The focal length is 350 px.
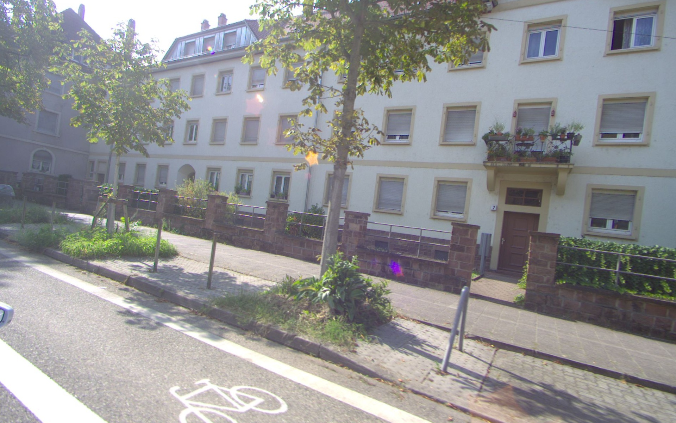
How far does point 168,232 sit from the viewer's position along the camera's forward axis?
13.3 m

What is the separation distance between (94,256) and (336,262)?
5.41 meters

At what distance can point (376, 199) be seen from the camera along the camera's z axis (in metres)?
15.9

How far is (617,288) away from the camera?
22.1 ft

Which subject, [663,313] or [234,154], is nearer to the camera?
[663,313]

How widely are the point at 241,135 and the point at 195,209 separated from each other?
7.82 metres

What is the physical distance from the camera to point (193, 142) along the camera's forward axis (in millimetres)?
22568

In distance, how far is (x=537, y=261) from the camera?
7.31 m

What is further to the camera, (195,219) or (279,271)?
(195,219)

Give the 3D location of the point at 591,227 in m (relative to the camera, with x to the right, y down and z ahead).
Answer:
(8.68, 0.23, 11.98)

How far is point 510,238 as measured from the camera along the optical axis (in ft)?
43.5

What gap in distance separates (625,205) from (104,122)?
51.0ft

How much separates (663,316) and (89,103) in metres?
12.1

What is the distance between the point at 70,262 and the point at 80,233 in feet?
3.45

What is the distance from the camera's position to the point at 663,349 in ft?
18.2

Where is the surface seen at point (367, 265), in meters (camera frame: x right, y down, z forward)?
(0.74, 1.14, 9.24)

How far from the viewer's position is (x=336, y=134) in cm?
522

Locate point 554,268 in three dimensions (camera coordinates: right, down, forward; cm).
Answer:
(443, 93, 717)

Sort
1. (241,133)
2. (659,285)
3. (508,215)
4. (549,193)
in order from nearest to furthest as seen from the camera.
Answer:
(659,285), (549,193), (508,215), (241,133)

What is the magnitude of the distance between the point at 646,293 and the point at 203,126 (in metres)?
22.6

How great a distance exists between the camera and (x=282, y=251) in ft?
35.1

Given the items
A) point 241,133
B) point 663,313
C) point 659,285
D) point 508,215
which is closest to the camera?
point 663,313

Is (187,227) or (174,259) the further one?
(187,227)
